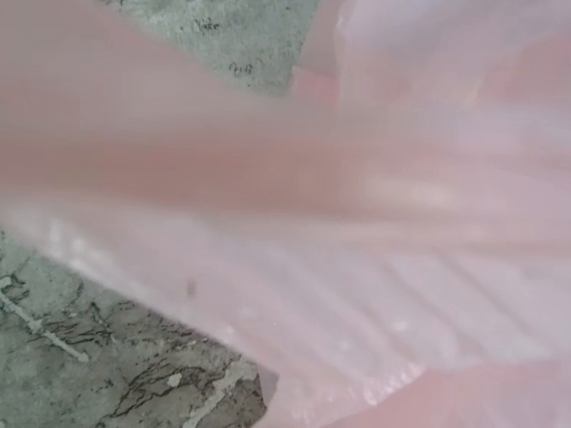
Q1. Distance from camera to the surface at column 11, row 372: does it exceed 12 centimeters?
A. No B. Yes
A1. B

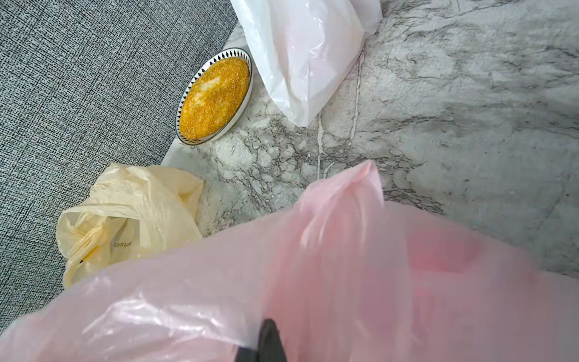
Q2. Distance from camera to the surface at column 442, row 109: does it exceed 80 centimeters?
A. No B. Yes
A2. A

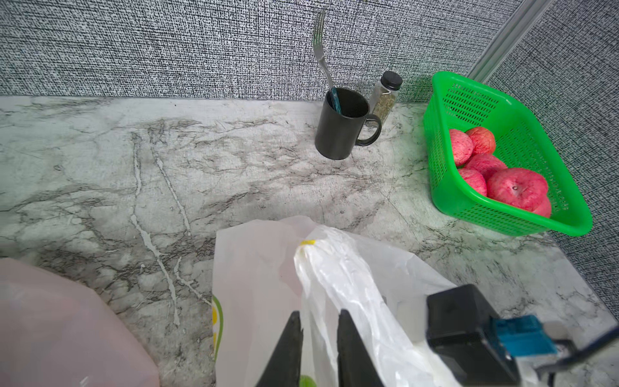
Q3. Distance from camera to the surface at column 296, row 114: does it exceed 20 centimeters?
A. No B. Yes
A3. B

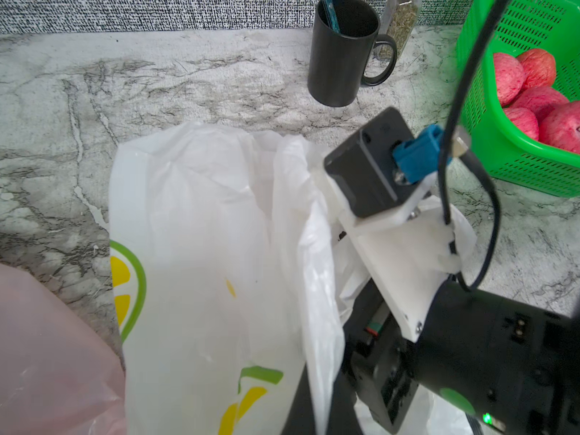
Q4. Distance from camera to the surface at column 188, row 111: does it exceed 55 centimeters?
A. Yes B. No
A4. B

